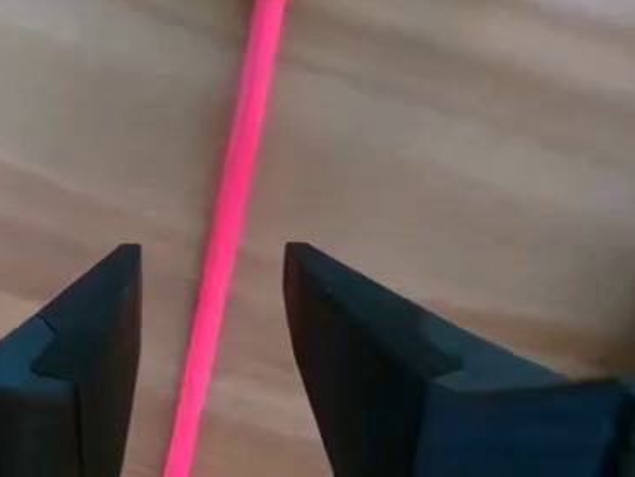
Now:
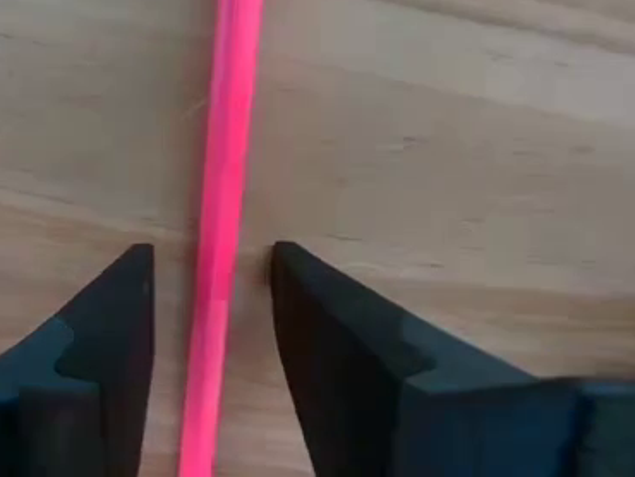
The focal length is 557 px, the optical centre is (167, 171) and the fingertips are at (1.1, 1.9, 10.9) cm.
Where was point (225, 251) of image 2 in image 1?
[231, 245]
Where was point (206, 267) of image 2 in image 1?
[212, 259]
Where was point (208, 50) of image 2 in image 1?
[231, 105]
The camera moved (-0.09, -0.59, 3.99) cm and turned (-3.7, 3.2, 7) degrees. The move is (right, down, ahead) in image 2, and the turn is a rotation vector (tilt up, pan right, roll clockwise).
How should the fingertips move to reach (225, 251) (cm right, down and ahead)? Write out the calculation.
In image 1: (231, 245)
Lens distortion: small
Without the rotation = (231, 245) rotated by (3.7, -3.2, -7) degrees = (206, 202)
Disparity in y = 202 − 251 = -49 px
Pixels from centre = 202 − 171 = 31 px
Depth = (focal length × move down − pixels from centre × move ahead) ÷ disparity = (557 × (-0.59) − 31 × 3.99) ÷ (-49) = (-328.63 − 123.69) ÷ (-49) = -452.32 ÷ (-49) = 9.2 cm
Right of the camera = (x − centre x) × depth ÷ focal length = (225 − 167) × 9.2 ÷ 557 = 1.0 cm
Down from the camera = (y − centre y) × depth ÷ focal length = (251 − 171) × 9.2 ÷ 557 = 1.3 cm
From the fingertips = (right, down, depth) − fingertips = (1.0, 1.3, 9.2) − (1.1, 1.9, 10.9) = (-0.1, -0.6, -1.7) cm
Between the fingers? maybe
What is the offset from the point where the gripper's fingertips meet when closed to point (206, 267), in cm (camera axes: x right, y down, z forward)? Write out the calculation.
In image 1: (212, 259)
Lens distortion: small
Without the rotation = (212, 259) rotated by (3.7, -3.2, -7) degrees = (189, 218)
Disparity in y = 218 − 267 = -49 px
Pixels from centre = 218 − 171 = 47 px
Depth = (focal length × move down − pixels from centre × move ahead) ÷ disparity = (557 × (-0.59) − 47 × 3.99) ÷ (-49) = (-328.63 − 187.53) ÷ (-49) = -516.16 ÷ (-49) = 10.5 cm
Right of the camera = (x − centre x) × depth ÷ focal length = (206 − 167) × 10.5 ÷ 557 = 0.7 cm
Down from the camera = (y − centre y) × depth ÷ focal length = (267 − 171) × 10.5 ÷ 557 = 1.8 cm
From the fingertips = (right, down, depth) − fingertips = (0.7, 1.8, 10.5) − (1.1, 1.9, 10.9) = (-0.4, -0.1, -0.4) cm
Between the fingers? yes
